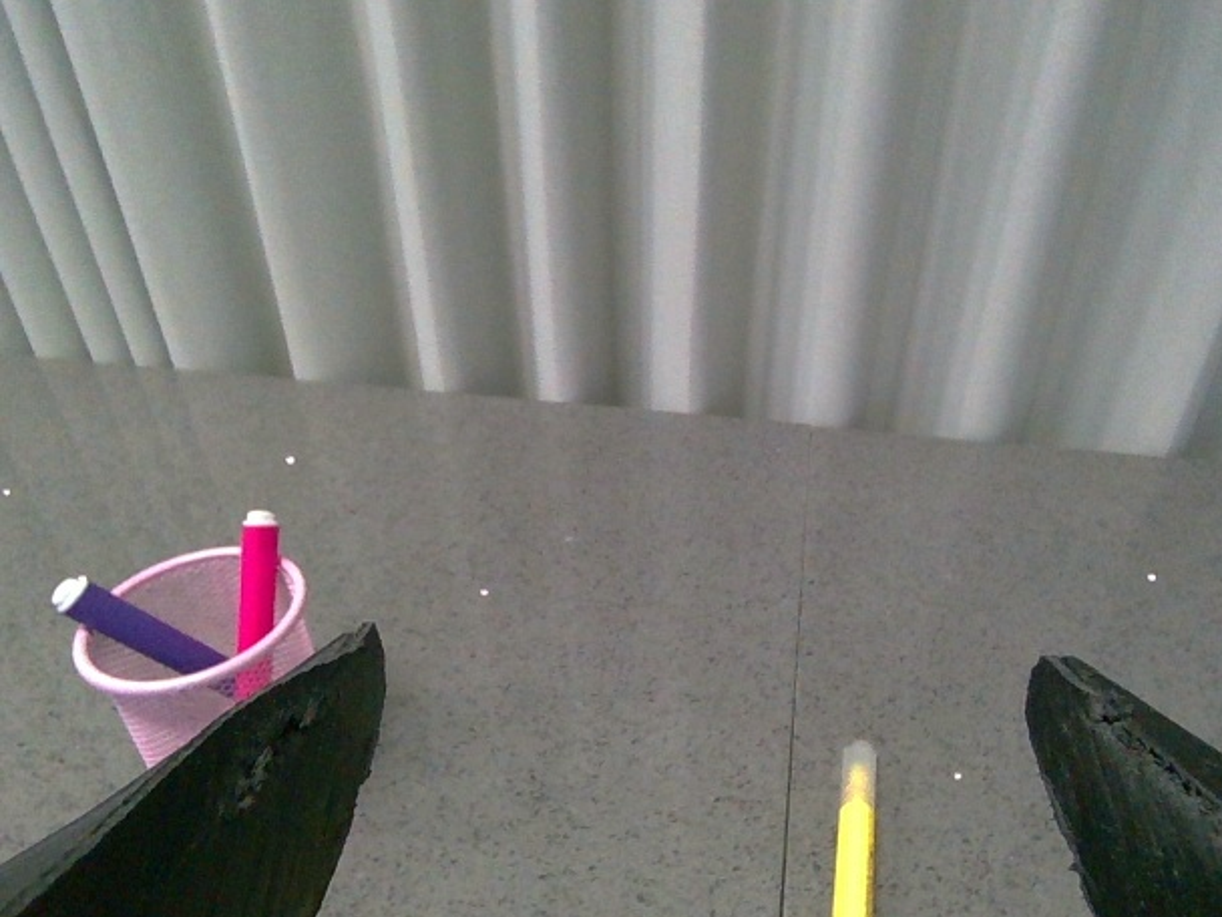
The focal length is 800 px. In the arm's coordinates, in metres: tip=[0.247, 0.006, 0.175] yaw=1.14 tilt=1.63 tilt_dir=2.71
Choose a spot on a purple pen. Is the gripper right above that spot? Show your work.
Purple pen: pixel (131, 624)
Where the gripper would land: below the image
Error right in the image ≈ -0.212 m
Error up in the image ≈ 0.173 m
Image right, in the arm's axes = (cos(yaw), sin(yaw)) = (cos(1.14), sin(1.14)) = (0.418, 0.909)
Image up, in the arm's axes = (-sin(yaw), cos(yaw)) = (-0.909, 0.418)
Move = error right × image right + error up × image up = -0.212 × (0.418, 0.909) + 0.173 × (-0.909, 0.418) = (-0.246, -0.120) m
New position = tip + move = (0.247, 0.006) + (-0.246, -0.120) = (0.001, -0.114) m
Length of the move = √((-0.246)² + (-0.120)²) = 0.274 m
Lined up (within 0.02 m)? 0.274 ≥ 0.02, so no
